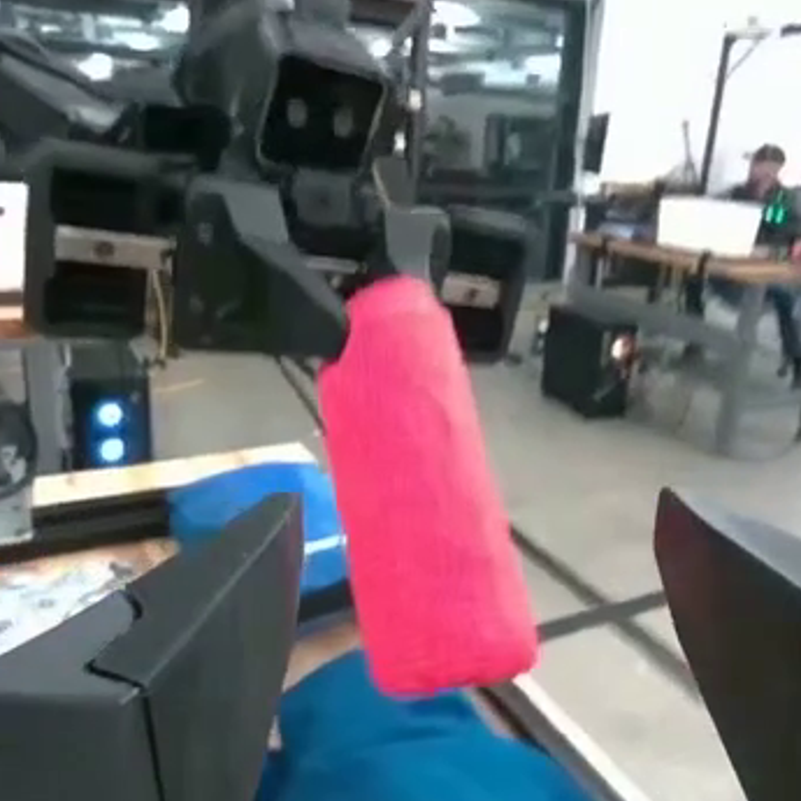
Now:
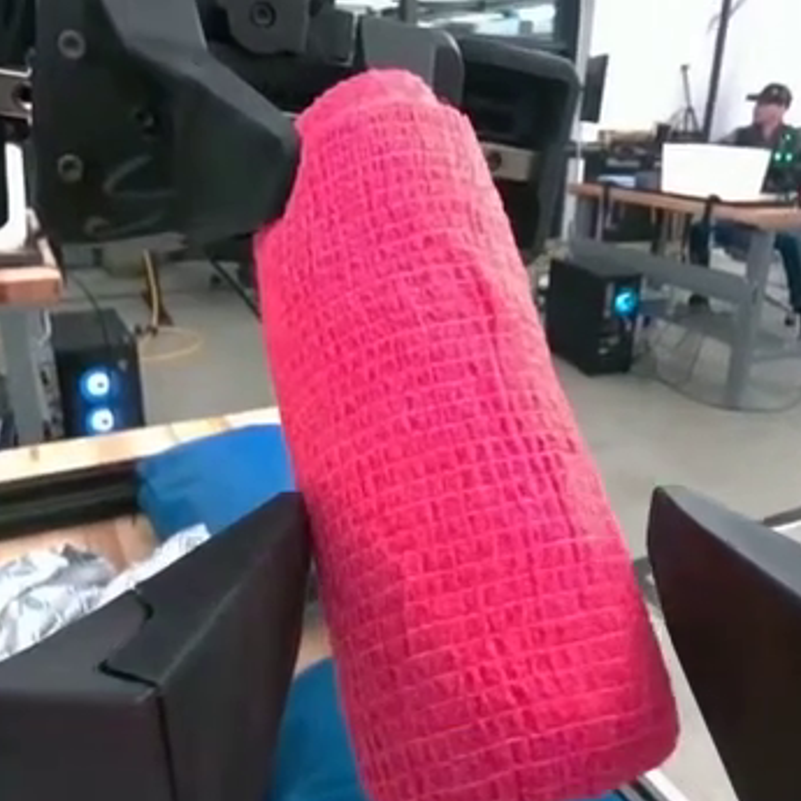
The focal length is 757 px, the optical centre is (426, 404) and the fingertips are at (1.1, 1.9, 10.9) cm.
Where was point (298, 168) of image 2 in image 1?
[347, 338]
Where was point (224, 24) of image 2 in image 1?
[294, 208]
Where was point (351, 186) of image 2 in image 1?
[378, 355]
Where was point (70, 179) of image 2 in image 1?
[195, 312]
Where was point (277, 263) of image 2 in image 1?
[333, 389]
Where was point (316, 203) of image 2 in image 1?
[357, 360]
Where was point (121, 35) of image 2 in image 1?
[238, 232]
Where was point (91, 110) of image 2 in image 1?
[212, 271]
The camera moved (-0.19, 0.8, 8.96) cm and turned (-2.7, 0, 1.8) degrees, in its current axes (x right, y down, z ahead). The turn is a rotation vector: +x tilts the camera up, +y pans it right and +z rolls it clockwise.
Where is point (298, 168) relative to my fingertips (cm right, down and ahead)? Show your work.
Match in image 1: (347, 338)
Lens distortion: small
Without the rotation = (347, 338) rotated by (2.7, 0, -1.8) degrees = (344, 304)
Disparity in y = 304 - 168 = 136 px
Pixels from centre = 304 - 404 = -100 px
Depth = (focal length * move down - pixels from centre * move ahead) / disparity = (757 * 0.8 - (-100) * 8.96) / 136 = (605.6 - (-896)) / 136 = 1501.6 / 136 = 11.0 cm
Right of the camera = (x - centre x) * depth / focal length = (298 - 426) * 11.0 / 757 = -1.9 cm
Down from the camera = (y - centre y) * depth / focal length = (168 - 404) * 11.0 / 757 = -3.4 cm
From the fingertips = (right, down, depth) - fingertips = (-1.9, -3.4, 11.0) - (1.1, 1.9, 10.9) = (-3.0, -5.3, 0.1) cm
Would the fingertips close on that exact spot? no
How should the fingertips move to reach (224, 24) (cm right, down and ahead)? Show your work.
Match in image 1: (294, 208)
Lens distortion: small
Without the rotation = (294, 208) rotated by (2.7, 0, -1.8) degrees = (285, 174)
Disparity in y = 174 - 24 = 150 px
Pixels from centre = 174 - 404 = -230 px
Depth = (focal length * move down - pixels from centre * move ahead) / disparity = (757 * 0.8 - (-230) * 8.96) / 150 = (605.6 - (-2060.8)) / 150 = 2666.4 / 150 = 17.8 cm
Right of the camera = (x - centre x) * depth / focal length = (224 - 426) * 17.8 / 757 = -4.7 cm
Down from the camera = (y - centre y) * depth / focal length = (24 - 404) * 17.8 / 757 = -8.9 cm
From the fingertips = (right, down, depth) - fingertips = (-4.7, -8.9, 17.8) - (1.1, 1.9, 10.9) = (-5.8, -10.8, 6.9) cm
Would the fingertips close on that exact spot? no
